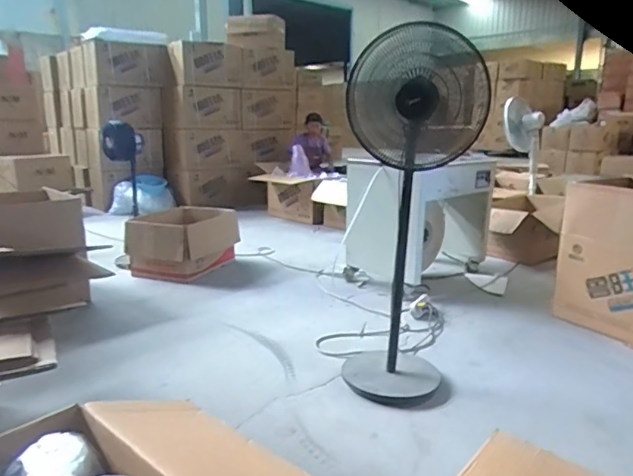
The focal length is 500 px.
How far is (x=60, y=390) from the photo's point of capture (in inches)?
64.45

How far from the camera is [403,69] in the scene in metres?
1.537

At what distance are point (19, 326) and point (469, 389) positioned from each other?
4.641 feet

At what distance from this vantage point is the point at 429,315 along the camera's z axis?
2.341 m

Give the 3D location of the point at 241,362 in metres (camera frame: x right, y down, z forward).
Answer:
(-0.274, 0.453, 1.824)

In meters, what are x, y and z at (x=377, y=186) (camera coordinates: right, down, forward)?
(0.314, -0.263, 2.581)

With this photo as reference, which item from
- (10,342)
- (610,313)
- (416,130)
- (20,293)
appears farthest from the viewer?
(610,313)

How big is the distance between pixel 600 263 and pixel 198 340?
5.798ft

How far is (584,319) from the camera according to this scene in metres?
2.252

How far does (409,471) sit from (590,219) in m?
1.517

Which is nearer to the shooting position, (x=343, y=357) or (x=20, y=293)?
(x=20, y=293)

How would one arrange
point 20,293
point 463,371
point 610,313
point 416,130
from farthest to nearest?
point 610,313, point 463,371, point 416,130, point 20,293

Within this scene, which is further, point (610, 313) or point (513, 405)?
point (610, 313)

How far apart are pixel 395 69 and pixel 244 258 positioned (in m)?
1.656

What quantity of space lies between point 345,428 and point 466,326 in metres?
1.028

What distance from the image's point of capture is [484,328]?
2341mm

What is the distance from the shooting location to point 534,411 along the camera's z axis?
169.7 cm

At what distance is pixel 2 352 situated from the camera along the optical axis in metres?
1.010

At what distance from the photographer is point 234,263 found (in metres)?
2.831

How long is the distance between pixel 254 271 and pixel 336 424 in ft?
4.519

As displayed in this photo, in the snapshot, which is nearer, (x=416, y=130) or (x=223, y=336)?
(x=416, y=130)

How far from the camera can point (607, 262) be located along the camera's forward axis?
220.1 centimetres

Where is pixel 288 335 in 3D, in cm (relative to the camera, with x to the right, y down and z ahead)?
(-11.6, 40.9, 211.1)
